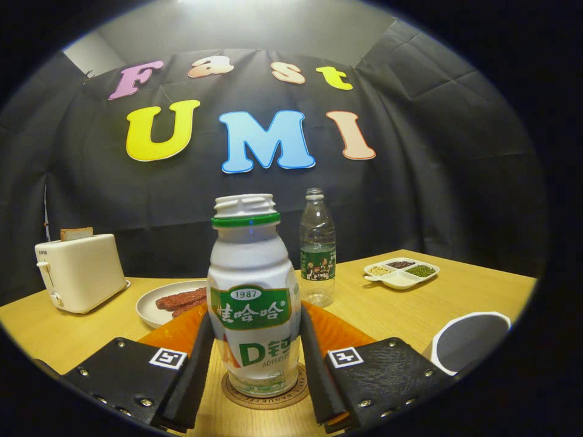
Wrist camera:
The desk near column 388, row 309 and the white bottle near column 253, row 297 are 24.8 cm apart.
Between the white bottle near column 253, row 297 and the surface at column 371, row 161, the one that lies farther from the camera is the surface at column 371, row 161.
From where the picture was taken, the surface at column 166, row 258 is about 52.2 cm away.
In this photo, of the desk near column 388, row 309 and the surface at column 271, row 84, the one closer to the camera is the desk near column 388, row 309.
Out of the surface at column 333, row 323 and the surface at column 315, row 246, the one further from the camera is the surface at column 315, row 246.
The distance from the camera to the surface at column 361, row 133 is 78.4 cm.
